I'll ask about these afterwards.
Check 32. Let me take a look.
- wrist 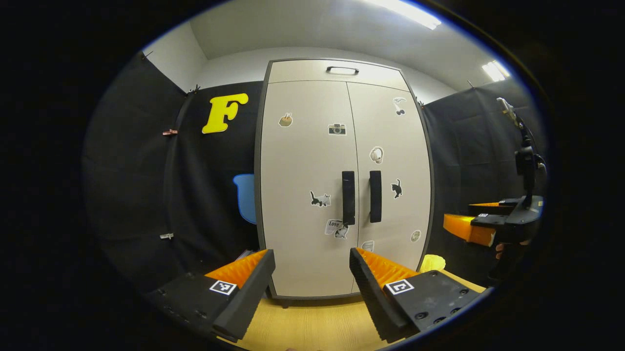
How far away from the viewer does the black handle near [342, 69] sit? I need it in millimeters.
418

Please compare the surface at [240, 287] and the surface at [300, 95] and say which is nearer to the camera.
surface at [240, 287]

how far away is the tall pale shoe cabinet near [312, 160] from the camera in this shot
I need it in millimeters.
396

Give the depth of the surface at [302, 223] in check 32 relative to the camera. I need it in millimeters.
390

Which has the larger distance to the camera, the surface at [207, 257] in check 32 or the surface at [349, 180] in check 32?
surface at [207, 257] in check 32

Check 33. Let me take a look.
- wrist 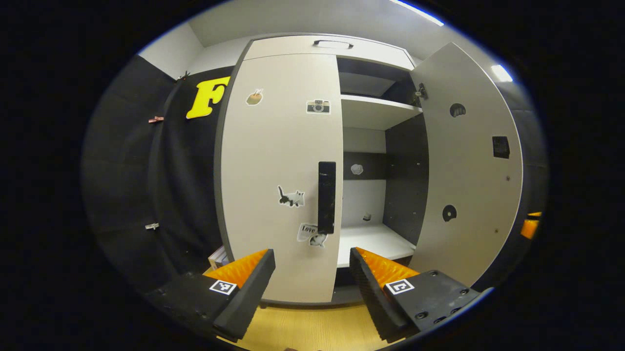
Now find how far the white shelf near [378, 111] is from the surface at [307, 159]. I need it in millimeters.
279

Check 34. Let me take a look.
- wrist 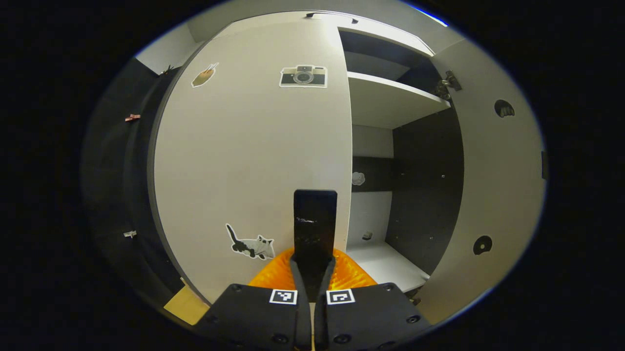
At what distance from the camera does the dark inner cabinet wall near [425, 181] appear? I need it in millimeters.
309

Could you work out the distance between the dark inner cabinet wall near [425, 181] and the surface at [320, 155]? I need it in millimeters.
316

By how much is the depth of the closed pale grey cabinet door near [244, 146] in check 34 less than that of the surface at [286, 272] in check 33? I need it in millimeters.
175

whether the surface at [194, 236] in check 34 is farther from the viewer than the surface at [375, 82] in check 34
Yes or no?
No.

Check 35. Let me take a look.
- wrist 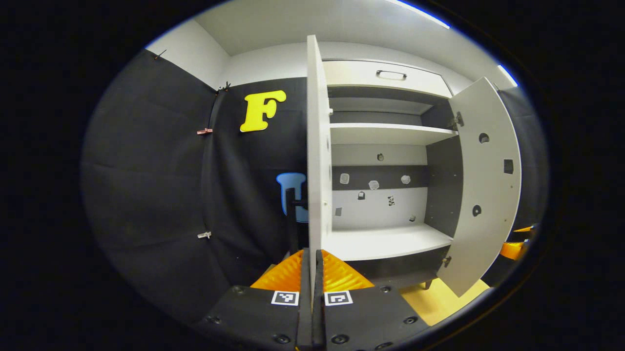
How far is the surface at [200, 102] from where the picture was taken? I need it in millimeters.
607

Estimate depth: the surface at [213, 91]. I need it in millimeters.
676

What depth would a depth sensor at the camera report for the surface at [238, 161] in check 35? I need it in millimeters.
669

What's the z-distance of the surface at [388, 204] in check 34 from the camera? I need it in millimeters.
465

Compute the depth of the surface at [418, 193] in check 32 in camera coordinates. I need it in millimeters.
377

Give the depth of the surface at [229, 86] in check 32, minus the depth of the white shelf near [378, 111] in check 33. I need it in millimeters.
424

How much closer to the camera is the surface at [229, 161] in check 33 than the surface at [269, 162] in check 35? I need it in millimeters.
373

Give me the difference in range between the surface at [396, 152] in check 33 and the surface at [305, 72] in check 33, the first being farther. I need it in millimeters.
219

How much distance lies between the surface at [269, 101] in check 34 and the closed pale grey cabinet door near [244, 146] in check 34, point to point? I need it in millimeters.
58

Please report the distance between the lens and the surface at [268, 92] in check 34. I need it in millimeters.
139

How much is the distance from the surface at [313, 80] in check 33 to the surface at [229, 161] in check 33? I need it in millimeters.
272

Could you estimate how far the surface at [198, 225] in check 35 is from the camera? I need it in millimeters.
631

